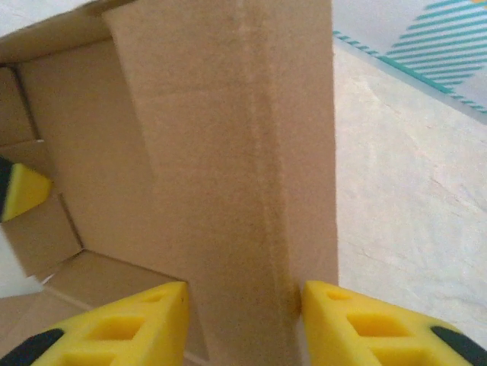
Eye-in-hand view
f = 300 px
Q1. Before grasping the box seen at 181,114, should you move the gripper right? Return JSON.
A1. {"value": false}

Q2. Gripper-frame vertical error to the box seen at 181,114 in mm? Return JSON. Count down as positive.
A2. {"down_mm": -55}

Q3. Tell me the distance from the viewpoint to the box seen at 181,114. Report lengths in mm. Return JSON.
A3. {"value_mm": 76}

